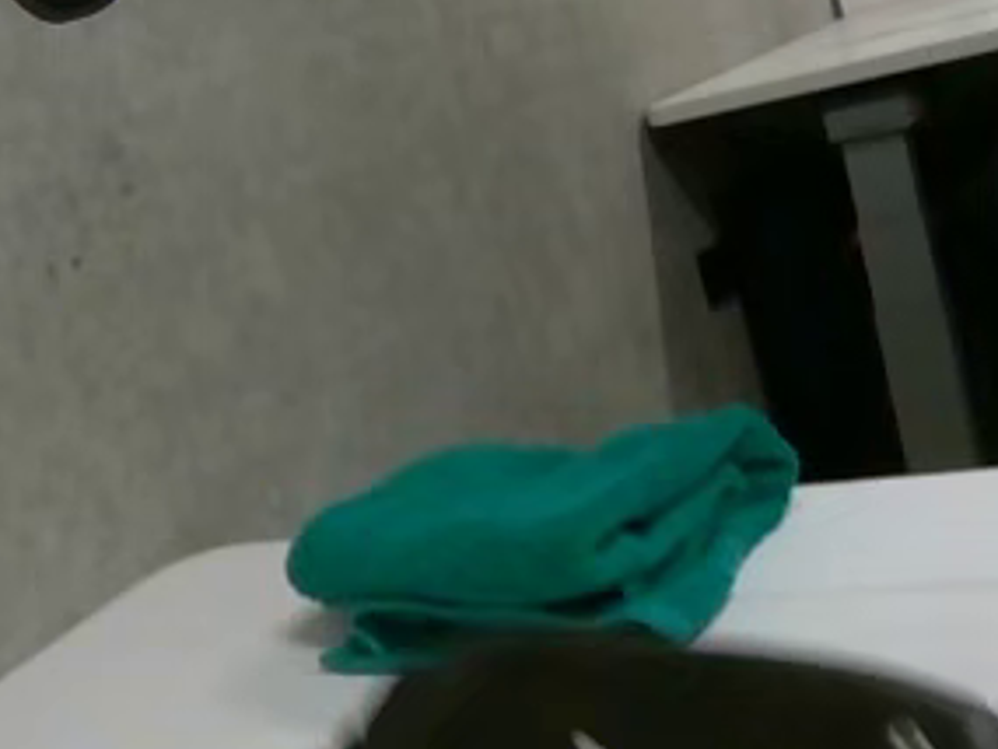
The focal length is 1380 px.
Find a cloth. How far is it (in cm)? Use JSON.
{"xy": [481, 540], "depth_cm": 60.8}
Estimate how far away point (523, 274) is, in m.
1.43
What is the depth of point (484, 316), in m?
1.35
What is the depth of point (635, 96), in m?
1.77
